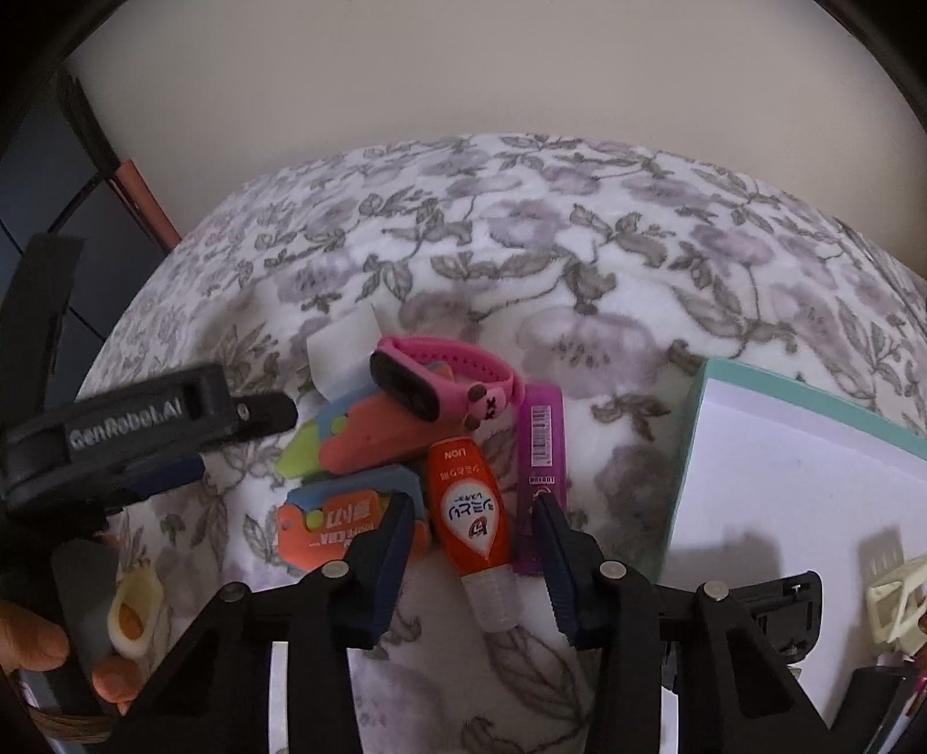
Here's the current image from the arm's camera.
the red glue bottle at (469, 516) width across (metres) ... 0.025
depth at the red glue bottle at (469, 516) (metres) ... 0.126
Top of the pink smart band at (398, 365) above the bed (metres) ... 0.038
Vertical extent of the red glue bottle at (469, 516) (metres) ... 0.019
